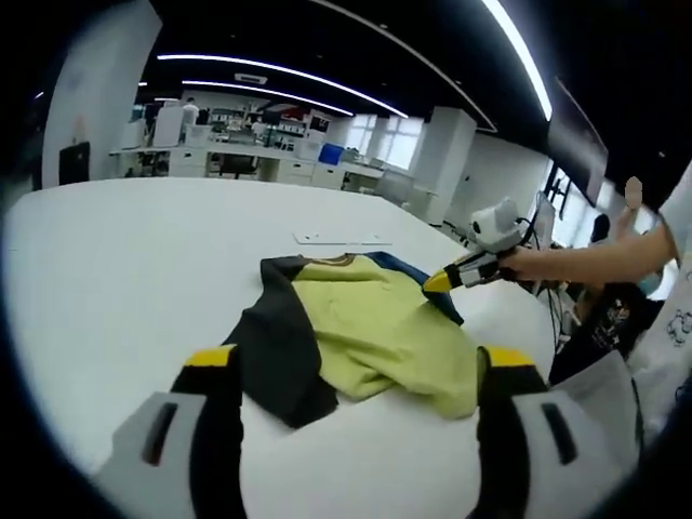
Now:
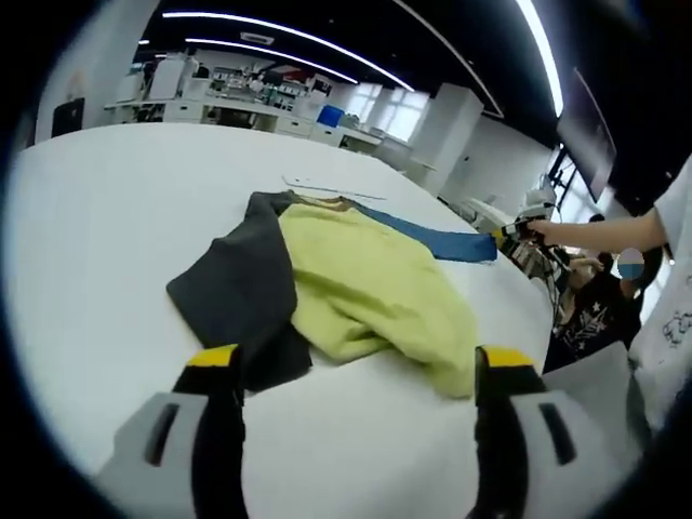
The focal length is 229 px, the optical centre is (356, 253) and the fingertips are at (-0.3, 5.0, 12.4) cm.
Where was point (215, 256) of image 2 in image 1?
[248, 327]
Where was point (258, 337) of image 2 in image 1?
[295, 389]
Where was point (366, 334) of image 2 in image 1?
[377, 377]
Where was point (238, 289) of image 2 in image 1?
[272, 353]
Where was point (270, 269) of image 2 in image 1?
[298, 336]
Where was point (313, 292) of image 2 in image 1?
[332, 348]
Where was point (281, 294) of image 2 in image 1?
[310, 356]
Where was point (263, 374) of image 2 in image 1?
[300, 414]
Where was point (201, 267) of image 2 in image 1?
[237, 337]
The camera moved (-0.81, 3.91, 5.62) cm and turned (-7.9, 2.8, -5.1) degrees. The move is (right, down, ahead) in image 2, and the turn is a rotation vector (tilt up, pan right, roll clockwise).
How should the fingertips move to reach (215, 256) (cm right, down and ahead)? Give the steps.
In image 1: (248, 327)
Lens distortion: too large to triangulate
Estimated depth ≈ 20.7 cm
Right of the camera ≈ -14.7 cm
Down from the camera ≈ 0.4 cm
From the fingertips = (right, down, depth) - fingertips = (-14.7, 0.4, 20.7) - (-0.3, 5.0, 12.4) = (-14.4, -4.6, 8.3) cm
Between the fingers? no
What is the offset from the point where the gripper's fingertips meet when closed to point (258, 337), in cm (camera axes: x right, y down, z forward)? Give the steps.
In image 1: (295, 389)
Lens distortion: too large to triangulate
Estimated depth ≈ 16.2 cm
Right of the camera ≈ -7.8 cm
Down from the camera ≈ 6.8 cm
From the fingertips = (right, down, depth) - fingertips = (-7.8, 6.8, 16.2) - (-0.3, 5.0, 12.4) = (-7.5, 1.8, 3.8) cm
Between the fingers? no
